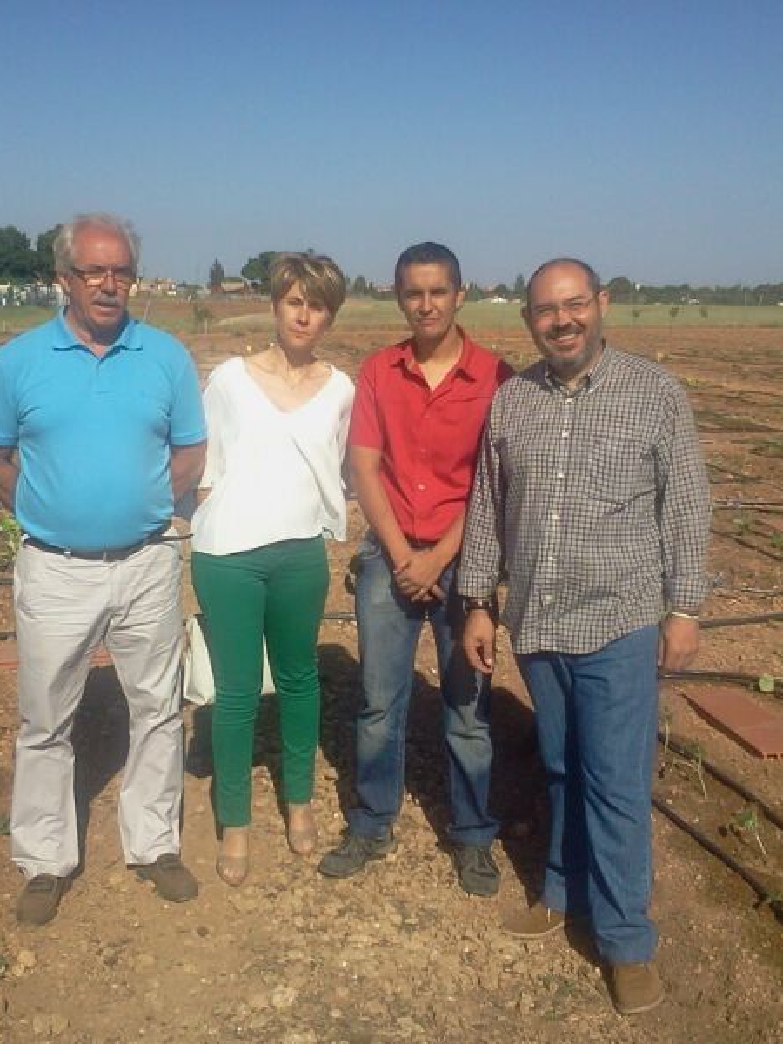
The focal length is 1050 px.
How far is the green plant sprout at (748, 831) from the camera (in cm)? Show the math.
Edges: (723, 825), (767, 860)
True span: about 18.7 cm
Span in pixels = sqrt((767 - 723)^2 + (860 - 825)^2) = 56 px
Distance = focal length * true span / span in pixels = 1050 * 18.7 / 56 = 350.6 cm
